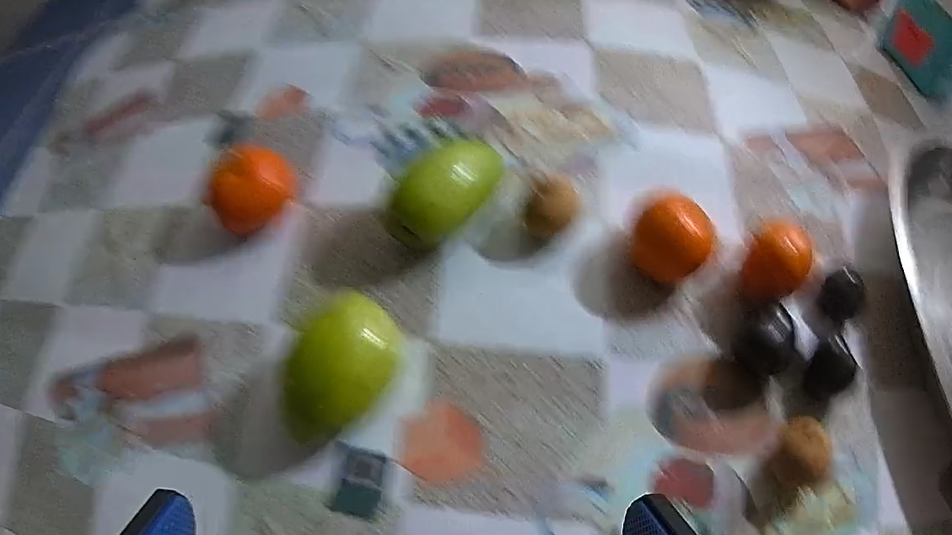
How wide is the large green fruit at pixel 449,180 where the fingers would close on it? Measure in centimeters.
2.9 centimeters
